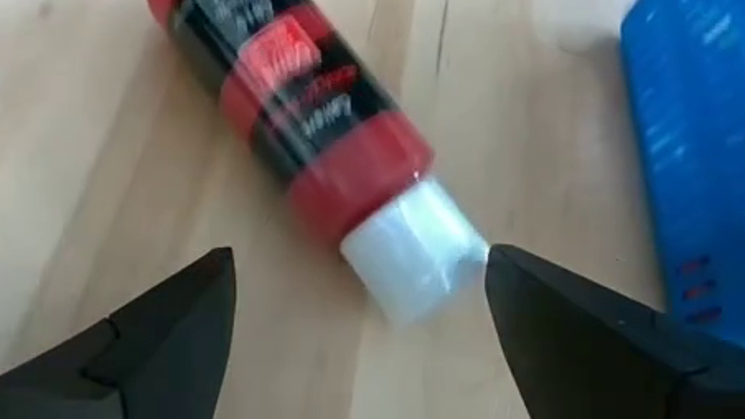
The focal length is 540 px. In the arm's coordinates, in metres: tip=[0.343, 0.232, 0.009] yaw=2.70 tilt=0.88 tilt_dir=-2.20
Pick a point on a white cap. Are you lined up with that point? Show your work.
White cap: at (409, 263)
Spot straight below the gripper: (375, 275)
Offset right in the image ≈ 0.005 m
Offset up in the image ≈ 0.001 m
Image right, in the arm's axes = (cos(yaw), sin(yaw)) = (cos(2.70), sin(2.70)) = (-0.904, 0.427)
Image up, in the arm's axes = (-sin(yaw), cos(yaw)) = (-0.427, -0.904)
Move = offset right × image right + offset up × image up = 0.005 × (-0.904, 0.427) + 0.001 × (-0.427, -0.904) = (-0.005, 0.001) m
Goal = tip + move = (0.343, 0.232) + (-0.005, 0.001) = (0.338, 0.233) m
Length of the move = √((-0.005)² + 0.001²) = 0.005 m
Lined up (within 0.02 m)? 0.005 < 0.02, so yes
